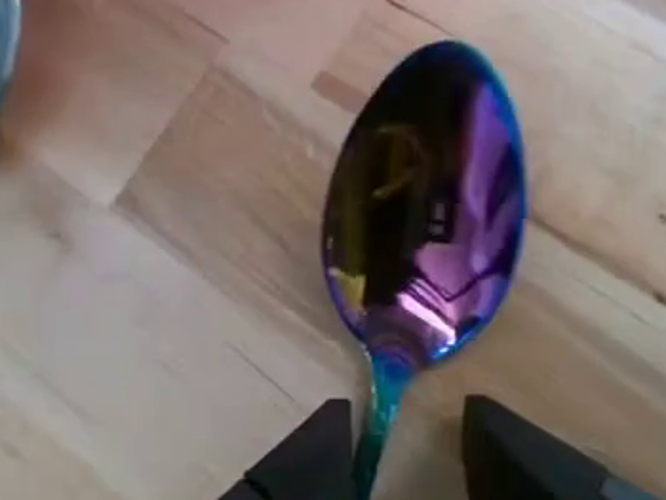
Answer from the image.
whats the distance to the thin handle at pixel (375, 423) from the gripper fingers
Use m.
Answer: 0.008 m.
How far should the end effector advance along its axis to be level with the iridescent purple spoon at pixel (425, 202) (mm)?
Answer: 6 mm.
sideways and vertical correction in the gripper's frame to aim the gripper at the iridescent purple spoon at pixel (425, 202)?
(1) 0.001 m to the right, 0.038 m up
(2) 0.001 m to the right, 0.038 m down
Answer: (1) 0.001 m to the right, 0.038 m up
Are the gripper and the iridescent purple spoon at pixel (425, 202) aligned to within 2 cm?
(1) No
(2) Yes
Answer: (1) No
